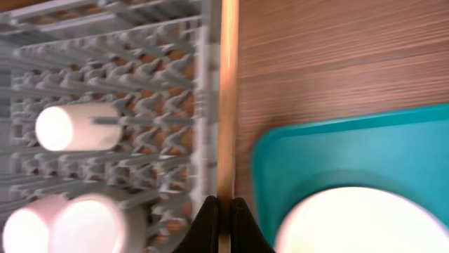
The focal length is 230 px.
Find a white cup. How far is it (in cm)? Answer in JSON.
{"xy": [67, 133], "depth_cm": 28.4}
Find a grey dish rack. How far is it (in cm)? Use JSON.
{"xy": [128, 55], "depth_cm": 36.4}
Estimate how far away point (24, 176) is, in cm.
45.1
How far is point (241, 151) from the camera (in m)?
0.328
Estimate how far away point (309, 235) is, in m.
0.289
